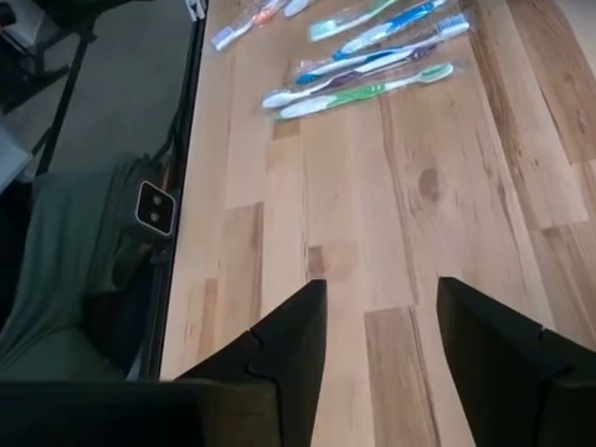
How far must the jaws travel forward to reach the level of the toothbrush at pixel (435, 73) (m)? About 0.319 m.
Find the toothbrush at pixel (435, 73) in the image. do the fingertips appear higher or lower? Lower.
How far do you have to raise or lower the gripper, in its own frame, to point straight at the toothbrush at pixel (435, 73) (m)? Up by 0.055 m.
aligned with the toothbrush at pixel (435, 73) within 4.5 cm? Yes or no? No
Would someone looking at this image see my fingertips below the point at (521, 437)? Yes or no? No.
